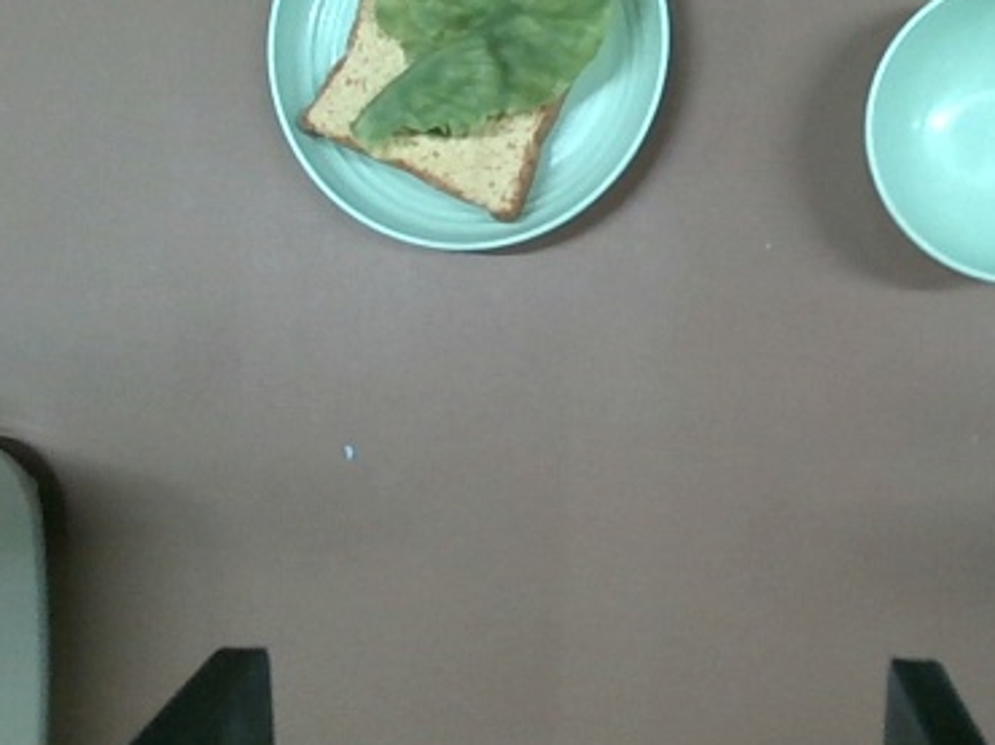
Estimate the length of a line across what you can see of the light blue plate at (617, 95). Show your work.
True size ≈ 19.8 cm
Opposite edges: (270, 44), (668, 44)
Size in pixels = 668 − 270 = 398 px
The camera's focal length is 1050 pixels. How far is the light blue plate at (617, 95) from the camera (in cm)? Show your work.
Depth = focal length × true size ÷ size in pixels = 1050 × 19.8 ÷ 398 = 52.2 cm
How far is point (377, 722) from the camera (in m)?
0.536
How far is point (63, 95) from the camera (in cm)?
55.1
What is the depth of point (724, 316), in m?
0.512
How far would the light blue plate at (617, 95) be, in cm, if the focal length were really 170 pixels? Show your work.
Depth = focal length × true size ÷ size in pixels = 170 × 19.8 ÷ 398 = 8.5 cm
